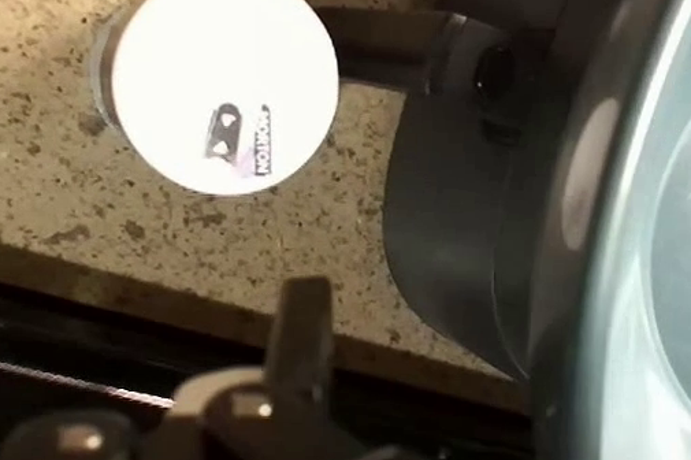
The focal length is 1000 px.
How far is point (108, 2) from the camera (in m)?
0.488
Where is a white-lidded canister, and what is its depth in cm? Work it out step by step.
Position in the image: (212, 59)
Edge pixels: (140, 153), (305, 2)
Span in the image = sqrt((305 - 140)**2 + (153 - 2)**2) = 224 px
Actual span ~ 8.4 cm
Depth = focal length * actual span / span in the image = 1000 * 8.4 / 224 = 37.5 cm
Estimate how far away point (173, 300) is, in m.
0.521
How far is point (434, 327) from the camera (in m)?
0.530
